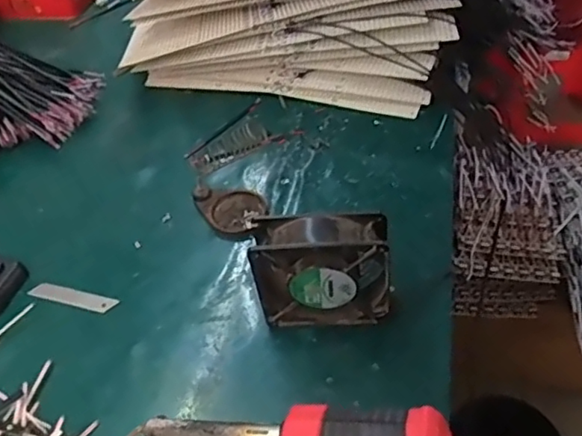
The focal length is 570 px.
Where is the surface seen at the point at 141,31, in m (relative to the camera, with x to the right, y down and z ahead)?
(-0.219, -0.274, 0.847)

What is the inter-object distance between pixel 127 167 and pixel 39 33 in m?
0.450

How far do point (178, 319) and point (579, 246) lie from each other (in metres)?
0.691

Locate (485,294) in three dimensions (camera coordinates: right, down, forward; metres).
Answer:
(0.340, 0.133, 0.991)

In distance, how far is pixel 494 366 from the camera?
3.531ft

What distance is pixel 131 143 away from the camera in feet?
2.588

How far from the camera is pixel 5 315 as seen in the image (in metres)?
0.604

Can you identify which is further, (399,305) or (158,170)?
(158,170)

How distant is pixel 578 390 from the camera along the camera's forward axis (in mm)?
1144

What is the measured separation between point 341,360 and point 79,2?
80.9 cm

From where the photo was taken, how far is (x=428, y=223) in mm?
633

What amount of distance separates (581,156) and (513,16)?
1.234 feet

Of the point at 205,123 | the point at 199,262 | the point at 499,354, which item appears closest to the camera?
the point at 199,262

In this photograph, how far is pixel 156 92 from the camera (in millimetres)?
858

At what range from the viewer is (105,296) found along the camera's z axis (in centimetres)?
61.3

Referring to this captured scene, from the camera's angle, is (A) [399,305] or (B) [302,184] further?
(B) [302,184]

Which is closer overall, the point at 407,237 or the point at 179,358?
the point at 179,358

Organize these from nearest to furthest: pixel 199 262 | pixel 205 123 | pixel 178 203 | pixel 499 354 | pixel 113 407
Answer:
pixel 113 407
pixel 199 262
pixel 178 203
pixel 205 123
pixel 499 354

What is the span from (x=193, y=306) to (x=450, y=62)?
490 mm

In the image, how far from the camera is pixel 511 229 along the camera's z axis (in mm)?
978

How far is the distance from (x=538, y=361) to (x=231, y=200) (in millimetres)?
743

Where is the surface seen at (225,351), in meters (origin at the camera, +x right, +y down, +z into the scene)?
(-0.063, 0.128, 0.552)

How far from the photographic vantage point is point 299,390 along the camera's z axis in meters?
0.516
